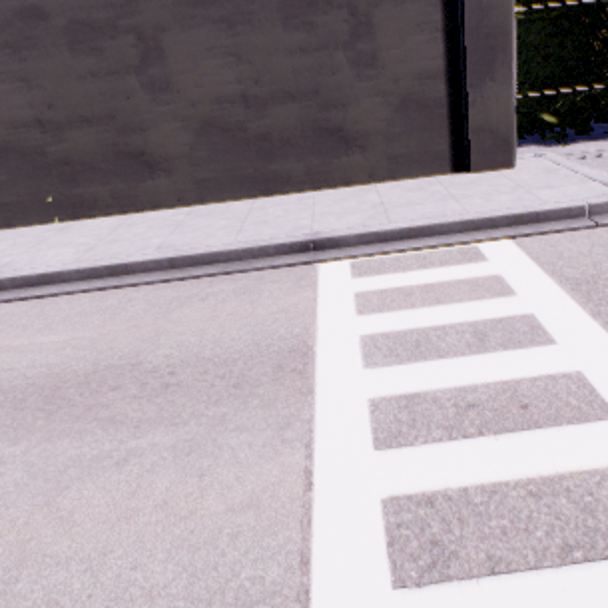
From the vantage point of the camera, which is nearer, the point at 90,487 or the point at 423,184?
the point at 90,487

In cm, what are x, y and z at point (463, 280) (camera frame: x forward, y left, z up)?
(794, -205, 29)

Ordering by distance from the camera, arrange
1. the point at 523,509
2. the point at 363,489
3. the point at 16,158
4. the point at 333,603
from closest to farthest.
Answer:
1. the point at 333,603
2. the point at 523,509
3. the point at 363,489
4. the point at 16,158

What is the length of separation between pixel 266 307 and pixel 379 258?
217 centimetres

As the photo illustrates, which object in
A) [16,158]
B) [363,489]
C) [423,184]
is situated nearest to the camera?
[363,489]

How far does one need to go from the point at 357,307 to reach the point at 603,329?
2.79 metres

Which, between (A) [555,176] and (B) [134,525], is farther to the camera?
(A) [555,176]

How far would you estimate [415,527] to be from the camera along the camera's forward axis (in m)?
3.81

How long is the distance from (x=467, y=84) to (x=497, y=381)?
346 inches

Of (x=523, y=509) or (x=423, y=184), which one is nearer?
(x=523, y=509)

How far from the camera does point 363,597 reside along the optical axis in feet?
11.0

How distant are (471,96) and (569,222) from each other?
168 inches

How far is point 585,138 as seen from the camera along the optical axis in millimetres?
16388

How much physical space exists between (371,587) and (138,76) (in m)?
11.7

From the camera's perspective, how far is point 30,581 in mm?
4006

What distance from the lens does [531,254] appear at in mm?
8510

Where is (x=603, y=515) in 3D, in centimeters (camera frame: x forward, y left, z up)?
(360, -183, -129)

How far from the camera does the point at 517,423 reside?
15.4 feet

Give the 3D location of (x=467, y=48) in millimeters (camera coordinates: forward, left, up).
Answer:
(12307, -3169, 4797)

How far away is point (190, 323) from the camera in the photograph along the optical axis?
7924 mm

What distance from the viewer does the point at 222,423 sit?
18.0ft

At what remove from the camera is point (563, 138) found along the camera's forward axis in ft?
53.4

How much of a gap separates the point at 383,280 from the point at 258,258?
2.38 m
